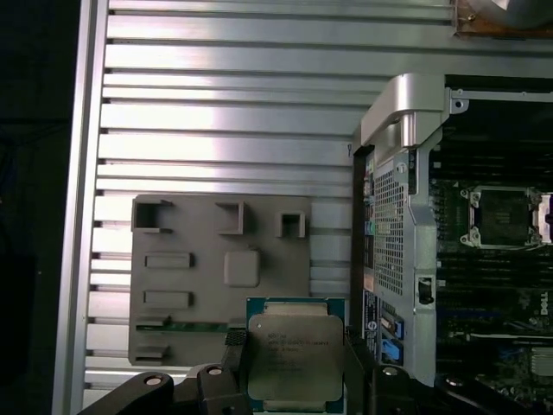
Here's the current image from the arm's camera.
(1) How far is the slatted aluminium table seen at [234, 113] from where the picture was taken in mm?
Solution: 440
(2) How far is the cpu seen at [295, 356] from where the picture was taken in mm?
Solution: 151
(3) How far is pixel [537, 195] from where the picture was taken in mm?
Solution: 402
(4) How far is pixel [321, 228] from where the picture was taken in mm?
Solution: 430
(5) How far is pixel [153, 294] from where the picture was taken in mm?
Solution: 408
